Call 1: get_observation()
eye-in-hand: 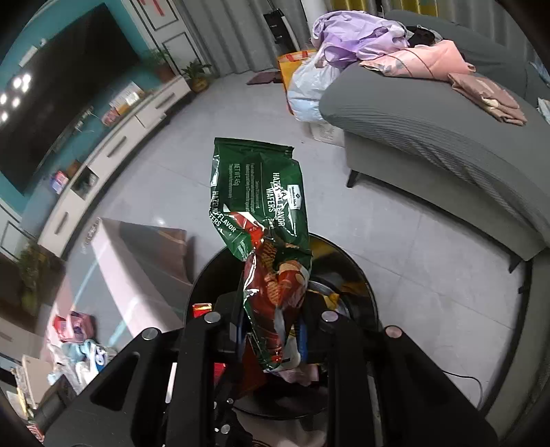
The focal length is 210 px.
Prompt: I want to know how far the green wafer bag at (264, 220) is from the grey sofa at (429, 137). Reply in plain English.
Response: The segment joining the green wafer bag at (264, 220) and the grey sofa at (429, 137) has a length of 43.6 centimetres.

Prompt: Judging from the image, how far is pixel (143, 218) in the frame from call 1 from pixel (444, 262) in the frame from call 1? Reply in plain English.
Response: The segment joining pixel (143, 218) in the frame from call 1 and pixel (444, 262) in the frame from call 1 has a length of 142.6 centimetres.

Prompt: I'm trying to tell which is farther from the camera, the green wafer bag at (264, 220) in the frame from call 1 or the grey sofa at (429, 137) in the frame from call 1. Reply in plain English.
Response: Of the green wafer bag at (264, 220) in the frame from call 1 and the grey sofa at (429, 137) in the frame from call 1, the one with the larger depth is the grey sofa.

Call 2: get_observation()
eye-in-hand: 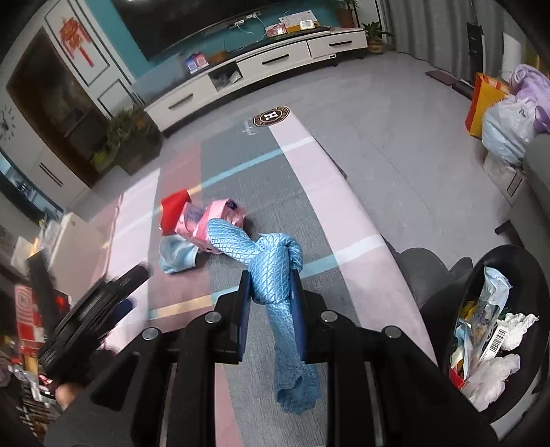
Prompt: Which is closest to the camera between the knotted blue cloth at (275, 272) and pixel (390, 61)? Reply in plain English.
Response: In the depth comparison of the knotted blue cloth at (275, 272) and pixel (390, 61), the closer one is the knotted blue cloth at (275, 272).

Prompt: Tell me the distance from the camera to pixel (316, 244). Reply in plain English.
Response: From the viewpoint of this photo, pixel (316, 244) is 24.0 centimetres away.

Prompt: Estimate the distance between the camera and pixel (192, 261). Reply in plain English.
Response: The z-distance from the camera to pixel (192, 261) is 25.5 centimetres.

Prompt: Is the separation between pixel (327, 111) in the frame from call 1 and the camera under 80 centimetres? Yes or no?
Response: Yes

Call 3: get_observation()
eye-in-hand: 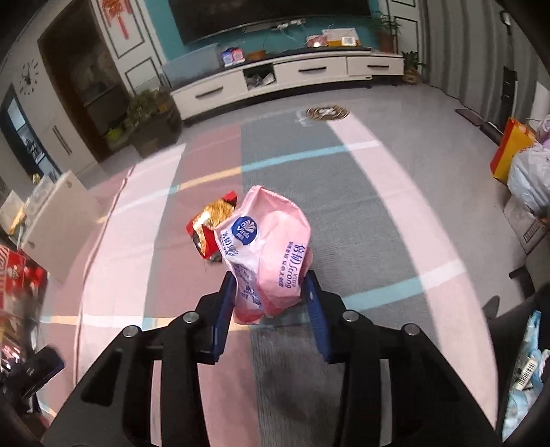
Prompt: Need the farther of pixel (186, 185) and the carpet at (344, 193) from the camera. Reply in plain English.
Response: Between pixel (186, 185) and the carpet at (344, 193), the one lying at greater depth is pixel (186, 185).

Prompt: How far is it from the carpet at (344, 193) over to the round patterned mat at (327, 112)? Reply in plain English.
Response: The distance of the carpet at (344, 193) from the round patterned mat at (327, 112) is about 22.2 centimetres.

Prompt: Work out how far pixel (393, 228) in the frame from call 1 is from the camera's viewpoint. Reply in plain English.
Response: The camera's distance to pixel (393, 228) in the frame from call 1 comes out to 63.8 centimetres.

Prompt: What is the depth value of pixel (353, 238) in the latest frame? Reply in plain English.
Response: The estimated depth of pixel (353, 238) in the latest frame from the camera is 19.3 centimetres.

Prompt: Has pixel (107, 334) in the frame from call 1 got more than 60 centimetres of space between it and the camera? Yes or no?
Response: No

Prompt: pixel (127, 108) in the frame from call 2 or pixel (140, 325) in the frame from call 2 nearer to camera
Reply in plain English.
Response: Of the two, pixel (127, 108) in the frame from call 2 and pixel (140, 325) in the frame from call 2, the one nearest the camera is pixel (140, 325) in the frame from call 2.

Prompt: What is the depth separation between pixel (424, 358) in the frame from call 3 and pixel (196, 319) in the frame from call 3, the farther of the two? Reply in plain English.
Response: Along the viewing axis, pixel (196, 319) in the frame from call 3 lies beyond pixel (424, 358) in the frame from call 3 by 2.6 centimetres.

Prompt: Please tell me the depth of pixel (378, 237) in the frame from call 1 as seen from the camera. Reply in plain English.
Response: Pixel (378, 237) in the frame from call 1 appears at a camera distance of 64.0 centimetres.

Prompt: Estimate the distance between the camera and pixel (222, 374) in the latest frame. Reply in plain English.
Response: Looking through the camera, pixel (222, 374) in the latest frame is about 13.9 centimetres away.

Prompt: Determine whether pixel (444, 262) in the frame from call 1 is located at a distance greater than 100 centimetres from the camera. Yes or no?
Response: No

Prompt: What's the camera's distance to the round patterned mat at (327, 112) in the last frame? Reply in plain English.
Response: Along the camera's viewing axis, the round patterned mat at (327, 112) in the last frame is 36.0 centimetres out.

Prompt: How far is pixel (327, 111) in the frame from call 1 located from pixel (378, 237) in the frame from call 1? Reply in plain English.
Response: distance from pixel (327, 111) in the frame from call 1 to pixel (378, 237) in the frame from call 1 is roughly 42.6 centimetres

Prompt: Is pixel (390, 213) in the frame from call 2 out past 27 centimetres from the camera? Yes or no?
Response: Yes

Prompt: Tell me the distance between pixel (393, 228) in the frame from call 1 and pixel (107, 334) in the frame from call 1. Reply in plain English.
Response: The straight-line distance between pixel (393, 228) in the frame from call 1 and pixel (107, 334) in the frame from call 1 is 82.9 centimetres.

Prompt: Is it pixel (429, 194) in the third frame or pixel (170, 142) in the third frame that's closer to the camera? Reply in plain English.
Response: From the camera's viewpoint, the closer of pixel (429, 194) in the third frame and pixel (170, 142) in the third frame is pixel (429, 194) in the third frame.

